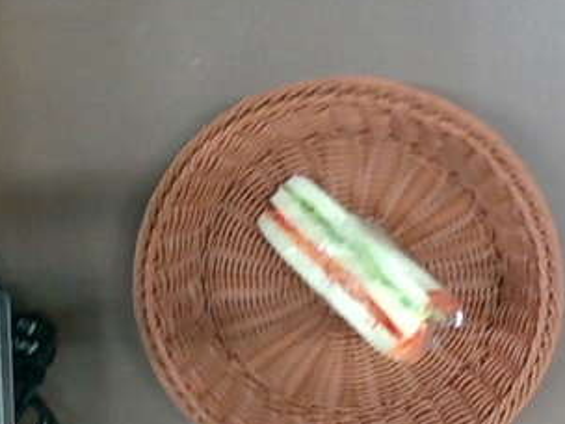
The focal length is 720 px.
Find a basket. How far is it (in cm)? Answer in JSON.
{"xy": [266, 371], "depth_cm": 54.6}
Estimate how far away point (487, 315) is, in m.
0.530
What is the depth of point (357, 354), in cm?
53.9
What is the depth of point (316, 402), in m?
0.551
